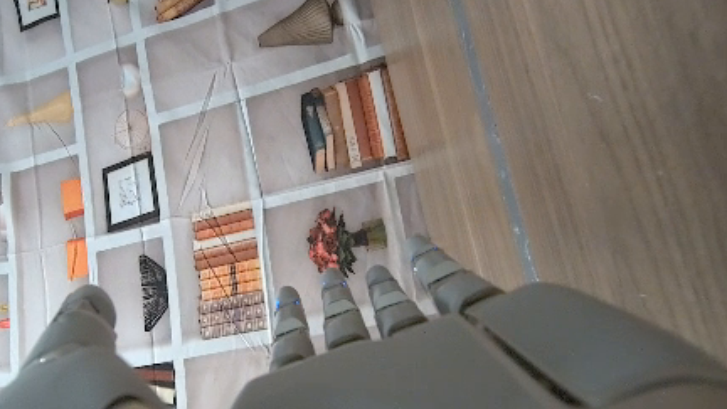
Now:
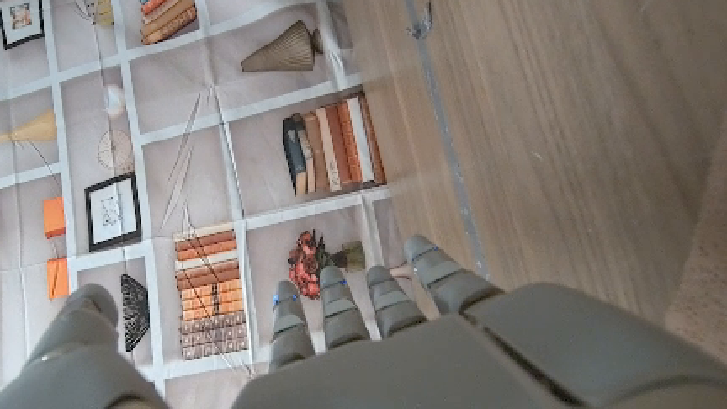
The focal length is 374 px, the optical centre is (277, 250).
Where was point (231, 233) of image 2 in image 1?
[248, 212]
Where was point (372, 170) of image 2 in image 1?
[394, 146]
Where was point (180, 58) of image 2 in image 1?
[196, 34]
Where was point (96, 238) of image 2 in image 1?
[115, 218]
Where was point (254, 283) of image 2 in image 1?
[273, 263]
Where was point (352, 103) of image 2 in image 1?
[373, 76]
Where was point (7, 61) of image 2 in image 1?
[23, 43]
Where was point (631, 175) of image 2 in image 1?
[722, 100]
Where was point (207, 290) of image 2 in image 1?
[226, 270]
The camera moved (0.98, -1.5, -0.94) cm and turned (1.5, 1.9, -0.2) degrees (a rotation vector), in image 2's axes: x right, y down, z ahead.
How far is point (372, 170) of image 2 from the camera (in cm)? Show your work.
Match in image 1: (394, 146)
Lens distortion: small, but non-square pixels can throw off triangulation
Depth by eye ≈ 56.7 cm
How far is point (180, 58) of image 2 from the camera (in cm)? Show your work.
Match in image 1: (196, 34)
Lens distortion: small, but non-square pixels can throw off triangulation
Depth by eye ≈ 65.1 cm
